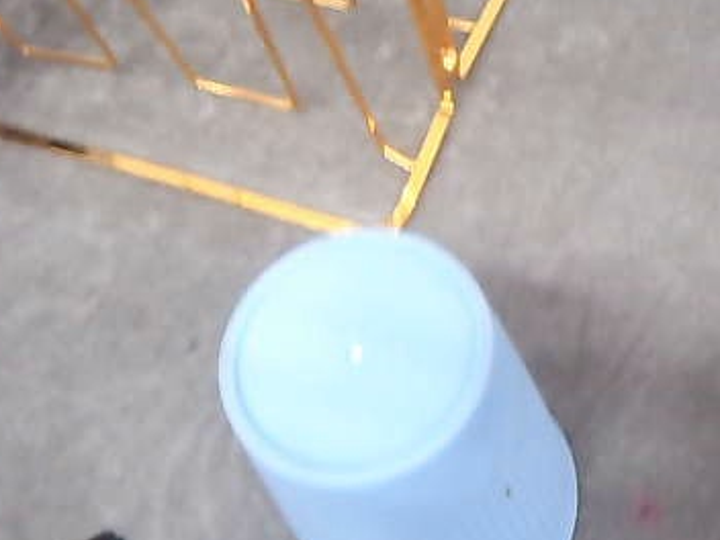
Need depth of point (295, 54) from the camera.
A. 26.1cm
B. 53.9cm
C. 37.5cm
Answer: C
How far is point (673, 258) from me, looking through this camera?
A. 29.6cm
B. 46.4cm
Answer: A
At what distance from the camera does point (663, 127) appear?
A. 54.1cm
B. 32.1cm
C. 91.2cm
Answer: B
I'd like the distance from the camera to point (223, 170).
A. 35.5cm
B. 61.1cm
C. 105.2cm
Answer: A
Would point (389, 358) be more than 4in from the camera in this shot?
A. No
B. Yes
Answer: B
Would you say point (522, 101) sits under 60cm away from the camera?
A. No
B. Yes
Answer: B
